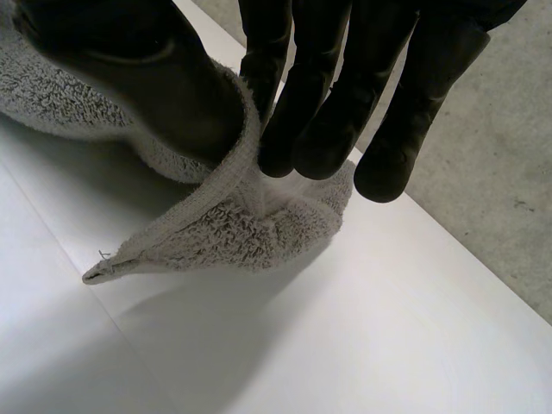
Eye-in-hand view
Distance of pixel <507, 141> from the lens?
Pixel <507, 141> sits about 509 mm away.
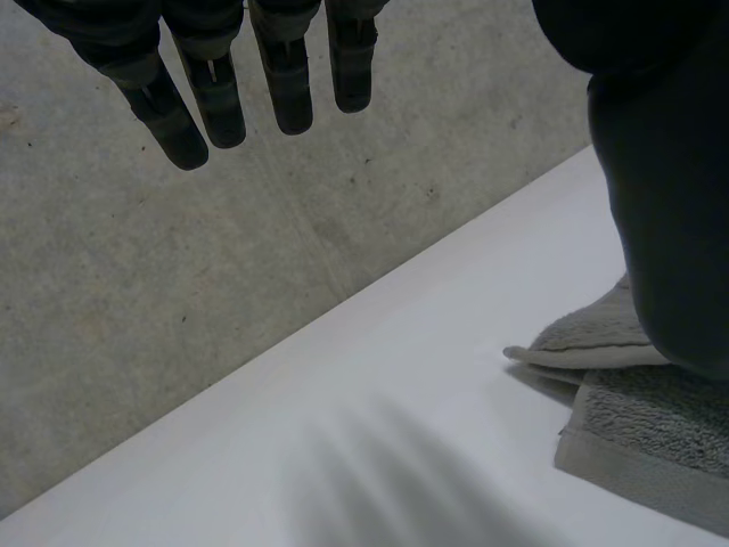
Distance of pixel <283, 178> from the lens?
Pixel <283, 178> sits about 641 mm away.
